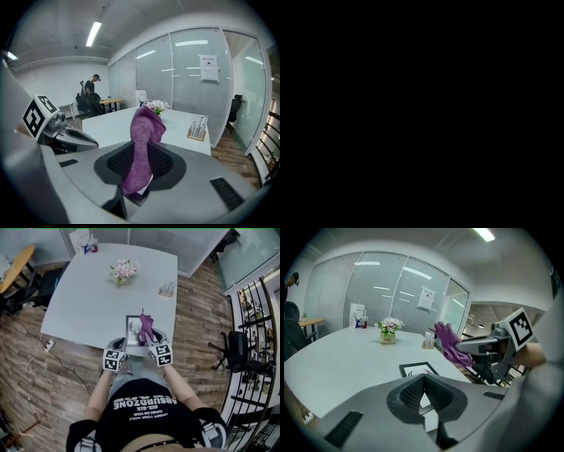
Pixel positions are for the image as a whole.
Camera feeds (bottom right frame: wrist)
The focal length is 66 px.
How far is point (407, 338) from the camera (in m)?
0.69
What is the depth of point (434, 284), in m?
1.29
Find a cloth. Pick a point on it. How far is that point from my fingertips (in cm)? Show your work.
Where the fingertips would meet: pixel (428, 371), depth ≈ 11.0 cm
Cloth: pixel (450, 344), depth ≈ 17.2 cm
Ahead = object depth - fingertip depth = 17.2 - 11.0 = 6.2 cm
Right of the fingertips ≈ 6.2 cm
Down from the fingertips ≈ -4.4 cm
Distance = sqrt(ahead^2 + right^2 + down^2) = sqrt(6.2^2 + 6.2^2 + (-4.4)^2) = 9.8 cm
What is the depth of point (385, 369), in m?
0.23
